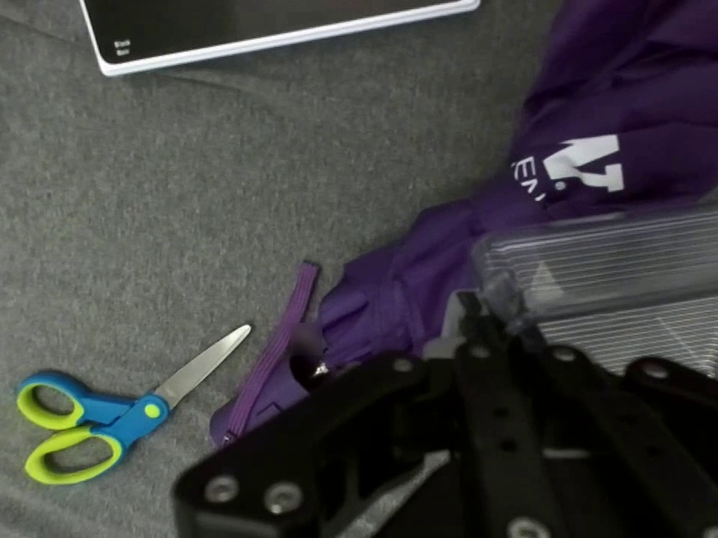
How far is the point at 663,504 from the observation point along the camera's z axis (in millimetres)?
72

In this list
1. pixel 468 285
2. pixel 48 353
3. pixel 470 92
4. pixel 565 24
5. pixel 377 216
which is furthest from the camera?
pixel 48 353

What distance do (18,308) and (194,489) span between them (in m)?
0.348

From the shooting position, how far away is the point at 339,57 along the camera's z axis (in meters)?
0.282

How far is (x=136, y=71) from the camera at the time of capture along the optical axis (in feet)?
0.943

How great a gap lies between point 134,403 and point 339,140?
0.734 ft

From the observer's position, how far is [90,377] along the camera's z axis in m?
0.381

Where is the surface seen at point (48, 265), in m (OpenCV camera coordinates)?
(-0.193, -0.002, 0.357)

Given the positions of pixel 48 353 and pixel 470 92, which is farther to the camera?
pixel 48 353

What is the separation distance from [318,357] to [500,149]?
16.1 cm

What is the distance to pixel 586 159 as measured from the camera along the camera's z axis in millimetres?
218

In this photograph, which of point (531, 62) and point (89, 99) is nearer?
point (531, 62)

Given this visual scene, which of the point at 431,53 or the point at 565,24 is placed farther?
the point at 431,53

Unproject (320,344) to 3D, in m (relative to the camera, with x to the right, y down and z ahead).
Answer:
(-0.023, 0.046, 0.334)

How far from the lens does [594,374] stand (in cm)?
11.6

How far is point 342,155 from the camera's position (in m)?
0.299

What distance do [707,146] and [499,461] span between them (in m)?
0.181

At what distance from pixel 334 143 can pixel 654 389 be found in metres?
0.222

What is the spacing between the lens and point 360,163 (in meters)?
0.299

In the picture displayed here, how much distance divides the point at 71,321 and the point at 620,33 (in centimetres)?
35.2

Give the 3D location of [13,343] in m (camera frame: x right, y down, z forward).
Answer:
(-0.229, 0.050, 0.382)

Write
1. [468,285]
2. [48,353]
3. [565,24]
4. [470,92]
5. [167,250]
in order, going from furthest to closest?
[48,353] → [167,250] → [470,92] → [468,285] → [565,24]

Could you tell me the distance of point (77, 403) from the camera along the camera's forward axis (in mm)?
378
